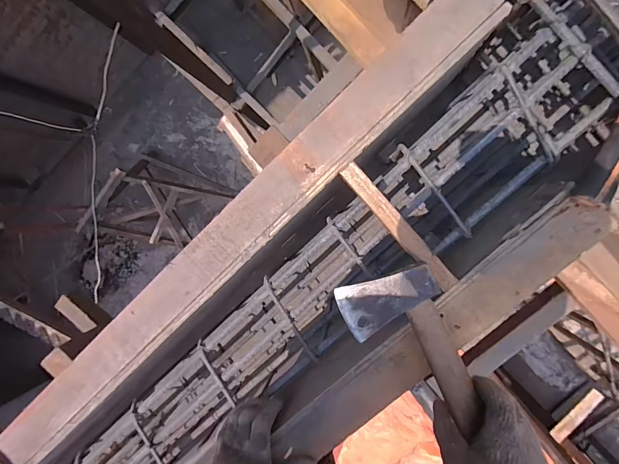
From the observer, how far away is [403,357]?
18.01 inches

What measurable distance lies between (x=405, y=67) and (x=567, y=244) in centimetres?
28.5

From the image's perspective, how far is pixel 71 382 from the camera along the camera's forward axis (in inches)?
20.59

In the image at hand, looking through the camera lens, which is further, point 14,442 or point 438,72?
point 14,442

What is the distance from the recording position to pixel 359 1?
2.412 ft

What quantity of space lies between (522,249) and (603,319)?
0.524 metres

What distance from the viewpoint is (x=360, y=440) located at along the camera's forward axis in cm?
203.3

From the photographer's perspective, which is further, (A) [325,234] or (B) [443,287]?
(A) [325,234]

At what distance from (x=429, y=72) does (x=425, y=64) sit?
1.0cm

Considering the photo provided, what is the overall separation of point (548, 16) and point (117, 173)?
2.378 metres

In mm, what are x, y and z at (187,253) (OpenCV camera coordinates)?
(-164, 29, 475)

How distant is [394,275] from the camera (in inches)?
15.30

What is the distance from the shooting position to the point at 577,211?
412mm

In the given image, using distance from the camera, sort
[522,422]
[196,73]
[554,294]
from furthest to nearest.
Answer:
[196,73] > [554,294] > [522,422]

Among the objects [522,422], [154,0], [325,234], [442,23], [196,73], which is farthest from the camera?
[154,0]

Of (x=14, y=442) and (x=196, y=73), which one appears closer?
(x=14, y=442)

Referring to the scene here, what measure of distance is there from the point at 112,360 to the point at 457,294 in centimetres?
48.8

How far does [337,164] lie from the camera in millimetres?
441

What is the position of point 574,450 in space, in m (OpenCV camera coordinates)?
(1.332, 1.099, 1.755)

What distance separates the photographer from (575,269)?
29.66 inches

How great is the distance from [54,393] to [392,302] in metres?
0.518

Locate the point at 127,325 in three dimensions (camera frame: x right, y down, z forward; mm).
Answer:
(-257, 132, 499)

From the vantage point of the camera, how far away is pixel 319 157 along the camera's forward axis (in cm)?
44.2
